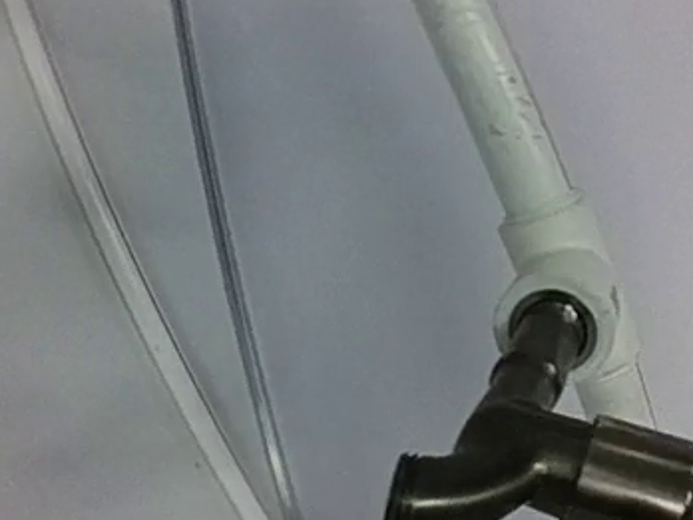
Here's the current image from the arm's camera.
How far is the surface at [10, 335] from me, looking through this camera? Roughly 0.459 m from the viewpoint.
How far is the surface at [449, 287] from me, looking through this camera? Roughly 0.637 m from the viewpoint.
How far is the surface at [233, 82] from me, looking through this camera? Roughly 0.781 m from the viewpoint.
